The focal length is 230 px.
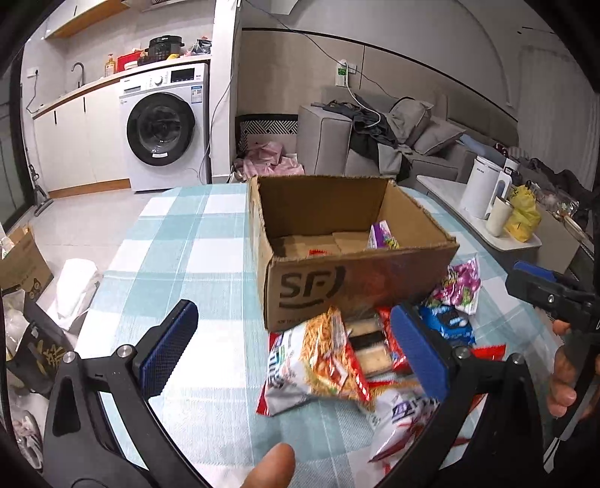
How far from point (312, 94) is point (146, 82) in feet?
4.766

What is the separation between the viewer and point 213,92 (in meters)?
1.357

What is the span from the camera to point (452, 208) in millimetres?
857

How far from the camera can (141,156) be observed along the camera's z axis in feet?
4.841

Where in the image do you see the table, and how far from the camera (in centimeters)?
[180,247], 37.0 centimeters

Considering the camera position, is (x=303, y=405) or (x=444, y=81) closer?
(x=303, y=405)

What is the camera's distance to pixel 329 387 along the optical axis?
6.32 inches

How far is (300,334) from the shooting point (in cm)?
20.4

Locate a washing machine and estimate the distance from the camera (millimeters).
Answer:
[161, 127], 1392 millimeters

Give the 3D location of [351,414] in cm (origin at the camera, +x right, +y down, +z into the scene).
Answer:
(5.8, 17.9, 17.6)

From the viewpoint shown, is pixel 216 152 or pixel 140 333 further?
pixel 216 152

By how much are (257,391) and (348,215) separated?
0.315m

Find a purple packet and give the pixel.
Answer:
[382, 236]

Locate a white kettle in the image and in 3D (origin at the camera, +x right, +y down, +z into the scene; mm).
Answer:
(483, 191), at (838, -203, 741)

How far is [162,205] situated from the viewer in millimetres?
483

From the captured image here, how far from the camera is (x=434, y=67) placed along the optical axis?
5.252 ft

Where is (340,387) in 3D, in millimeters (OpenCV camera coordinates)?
(38, 125, 159)

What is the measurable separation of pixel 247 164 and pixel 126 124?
1.133 meters

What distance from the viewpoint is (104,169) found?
4.982 feet

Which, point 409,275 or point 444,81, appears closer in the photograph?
point 409,275

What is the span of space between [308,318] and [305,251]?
156 mm

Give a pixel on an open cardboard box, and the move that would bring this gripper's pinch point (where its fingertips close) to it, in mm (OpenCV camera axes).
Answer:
(359, 285), offset (68, 14, 96)
